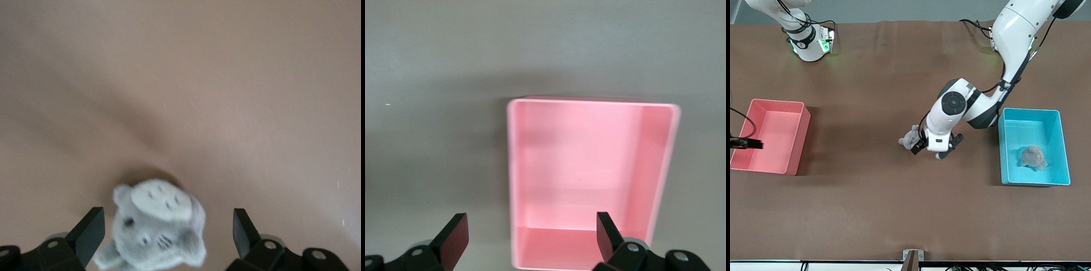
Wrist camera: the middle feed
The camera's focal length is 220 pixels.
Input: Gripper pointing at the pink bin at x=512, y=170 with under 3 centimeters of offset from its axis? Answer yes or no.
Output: No.
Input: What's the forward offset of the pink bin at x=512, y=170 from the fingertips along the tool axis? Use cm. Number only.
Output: 18.9
